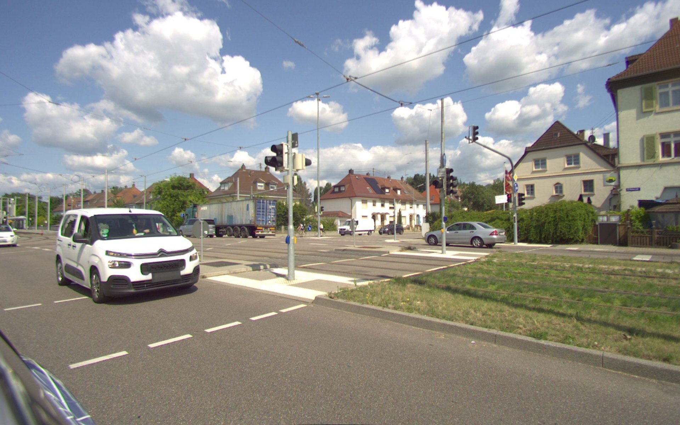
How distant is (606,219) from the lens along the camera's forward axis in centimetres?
2035

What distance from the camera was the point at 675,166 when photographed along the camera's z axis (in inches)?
826

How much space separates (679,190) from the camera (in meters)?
21.0

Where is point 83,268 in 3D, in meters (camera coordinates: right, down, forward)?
(-4.91, 1.10, 6.90)

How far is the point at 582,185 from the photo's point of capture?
39.1m

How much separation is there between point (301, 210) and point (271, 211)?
69.2 feet

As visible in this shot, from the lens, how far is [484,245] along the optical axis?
18583mm

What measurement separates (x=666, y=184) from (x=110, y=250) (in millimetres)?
28275

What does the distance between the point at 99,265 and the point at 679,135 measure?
96.6 feet

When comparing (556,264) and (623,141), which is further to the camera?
(623,141)

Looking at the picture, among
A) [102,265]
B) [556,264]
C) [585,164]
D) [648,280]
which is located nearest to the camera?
[102,265]

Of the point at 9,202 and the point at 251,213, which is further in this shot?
the point at 9,202

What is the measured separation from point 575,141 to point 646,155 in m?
19.9

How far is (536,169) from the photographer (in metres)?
42.6

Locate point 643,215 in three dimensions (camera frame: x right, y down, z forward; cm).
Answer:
(1692, 24, 1937)

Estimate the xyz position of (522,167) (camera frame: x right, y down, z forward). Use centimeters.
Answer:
(2315, -525, 4355)

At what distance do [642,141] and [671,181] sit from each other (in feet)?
9.20

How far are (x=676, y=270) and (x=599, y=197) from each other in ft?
114

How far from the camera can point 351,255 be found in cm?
1506

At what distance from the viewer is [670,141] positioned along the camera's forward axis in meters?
21.4

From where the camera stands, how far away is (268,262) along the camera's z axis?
12.3 metres

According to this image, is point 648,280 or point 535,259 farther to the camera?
point 535,259

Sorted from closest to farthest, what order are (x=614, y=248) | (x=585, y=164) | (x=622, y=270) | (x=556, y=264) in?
1. (x=622, y=270)
2. (x=556, y=264)
3. (x=614, y=248)
4. (x=585, y=164)
